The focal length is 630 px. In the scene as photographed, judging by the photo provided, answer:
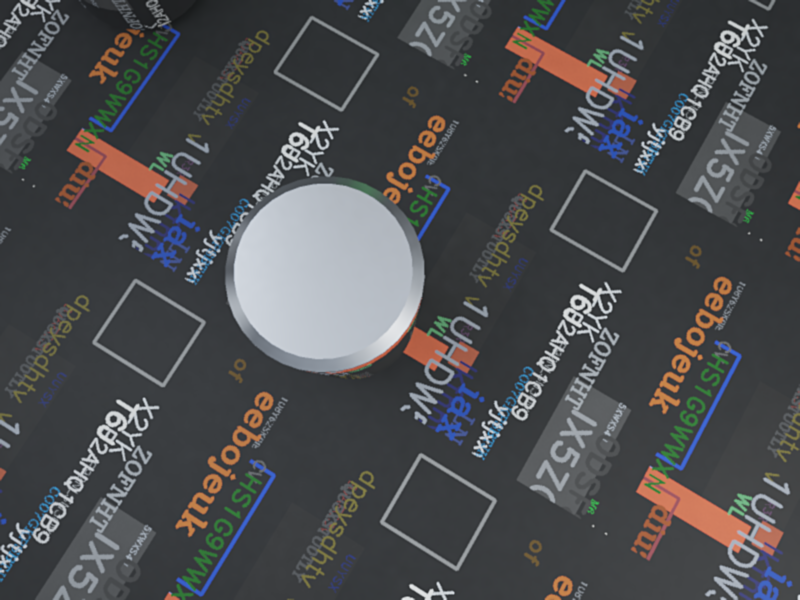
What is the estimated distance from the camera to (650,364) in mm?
322

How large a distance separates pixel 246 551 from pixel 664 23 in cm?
35.7

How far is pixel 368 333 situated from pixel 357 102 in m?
0.184

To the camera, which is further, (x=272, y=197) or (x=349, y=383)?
(x=349, y=383)

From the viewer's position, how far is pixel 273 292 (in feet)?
0.667

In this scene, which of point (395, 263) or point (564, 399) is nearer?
point (395, 263)

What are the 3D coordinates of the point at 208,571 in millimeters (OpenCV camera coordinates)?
(-93, 132, 307)

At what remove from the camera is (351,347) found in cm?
20.1

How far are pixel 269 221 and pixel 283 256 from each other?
13 mm

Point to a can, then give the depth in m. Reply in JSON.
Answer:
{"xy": [327, 277], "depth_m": 0.204}

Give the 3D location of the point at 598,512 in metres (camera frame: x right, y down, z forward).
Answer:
(0.098, 0.105, 0.311)

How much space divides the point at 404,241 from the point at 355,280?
21mm

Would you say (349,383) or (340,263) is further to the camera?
(349,383)

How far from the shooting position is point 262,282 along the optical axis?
0.204 metres

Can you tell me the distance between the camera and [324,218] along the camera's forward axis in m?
0.207

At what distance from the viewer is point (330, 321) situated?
0.202m

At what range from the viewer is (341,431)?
0.317 meters

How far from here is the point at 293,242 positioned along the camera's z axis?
20.6 centimetres
